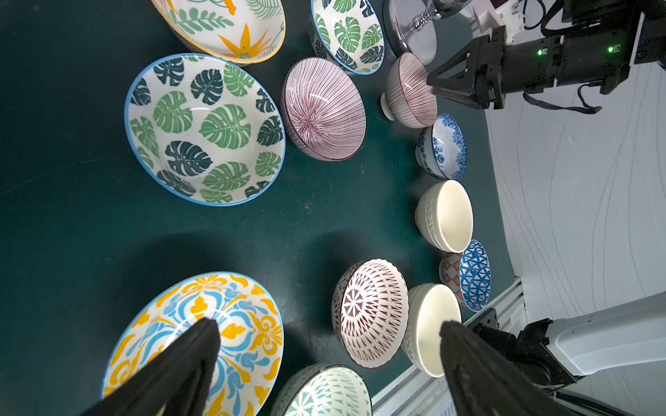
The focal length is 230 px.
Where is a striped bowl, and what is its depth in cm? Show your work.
Pixel: (408, 100)
Opposite edges: (402, 123), (423, 65)
Size in pixels = √((423 − 402)² + (123 − 65)²) = 62 px
Actual size ≈ 10.0 cm
Distance = focal length × actual size / size in pixels = 230 × 10.0 / 62 = 37.1 cm
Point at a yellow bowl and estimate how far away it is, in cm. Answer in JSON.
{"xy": [234, 31], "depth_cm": 25.7}
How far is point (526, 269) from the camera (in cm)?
65.8
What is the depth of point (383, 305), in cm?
31.5
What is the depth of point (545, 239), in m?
0.62
